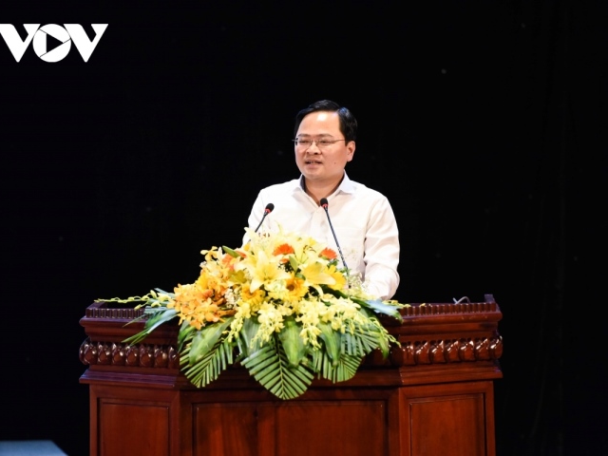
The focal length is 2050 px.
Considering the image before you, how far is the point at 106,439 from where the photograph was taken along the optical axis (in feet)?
16.7

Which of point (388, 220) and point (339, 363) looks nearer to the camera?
point (339, 363)

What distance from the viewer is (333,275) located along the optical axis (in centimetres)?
489

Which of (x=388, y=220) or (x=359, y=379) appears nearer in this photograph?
(x=359, y=379)

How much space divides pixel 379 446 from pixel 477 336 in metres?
0.43

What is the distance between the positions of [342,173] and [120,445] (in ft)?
8.36

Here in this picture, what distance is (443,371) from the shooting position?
5006 millimetres

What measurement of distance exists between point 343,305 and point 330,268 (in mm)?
200

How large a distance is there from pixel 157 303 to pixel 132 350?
5.6 inches

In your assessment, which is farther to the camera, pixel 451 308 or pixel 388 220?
pixel 388 220

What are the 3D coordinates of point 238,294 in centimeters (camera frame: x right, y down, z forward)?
(-15, 16, 482)

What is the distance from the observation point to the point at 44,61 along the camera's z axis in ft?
28.2

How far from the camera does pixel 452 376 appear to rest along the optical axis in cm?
504

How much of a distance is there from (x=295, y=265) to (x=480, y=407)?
67 cm

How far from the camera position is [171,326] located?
485 centimetres

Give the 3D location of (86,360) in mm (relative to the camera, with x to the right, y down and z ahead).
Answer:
(-544, 332, 5139)

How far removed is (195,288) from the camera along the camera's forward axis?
15.7 ft

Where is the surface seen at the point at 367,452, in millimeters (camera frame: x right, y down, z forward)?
(151, 536, 4894)

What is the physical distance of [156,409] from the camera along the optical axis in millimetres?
4900

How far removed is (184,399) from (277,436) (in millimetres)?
238

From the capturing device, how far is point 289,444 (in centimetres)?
485
